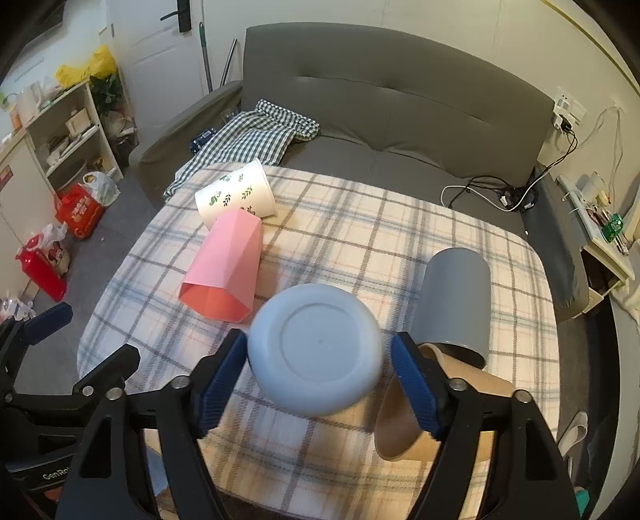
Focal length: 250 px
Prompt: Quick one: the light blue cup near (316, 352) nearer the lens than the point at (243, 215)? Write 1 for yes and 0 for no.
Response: 1

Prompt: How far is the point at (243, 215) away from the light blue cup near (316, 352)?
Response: Approximately 16.8 cm

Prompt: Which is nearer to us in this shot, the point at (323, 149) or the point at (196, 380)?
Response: The point at (196, 380)

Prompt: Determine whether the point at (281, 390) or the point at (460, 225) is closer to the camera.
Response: The point at (281, 390)

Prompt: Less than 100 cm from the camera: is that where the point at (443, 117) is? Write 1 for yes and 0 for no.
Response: 1

